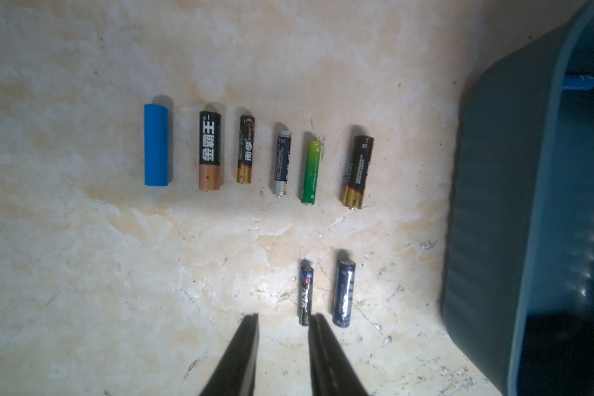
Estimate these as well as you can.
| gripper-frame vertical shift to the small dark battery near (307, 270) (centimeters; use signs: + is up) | -3.3 |
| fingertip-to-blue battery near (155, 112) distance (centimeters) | 14.0 |
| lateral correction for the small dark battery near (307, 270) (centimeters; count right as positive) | 1.3 |
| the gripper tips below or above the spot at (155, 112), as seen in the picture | below |
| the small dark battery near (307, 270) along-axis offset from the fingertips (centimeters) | 6.4 |
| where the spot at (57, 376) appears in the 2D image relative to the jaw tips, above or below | below |
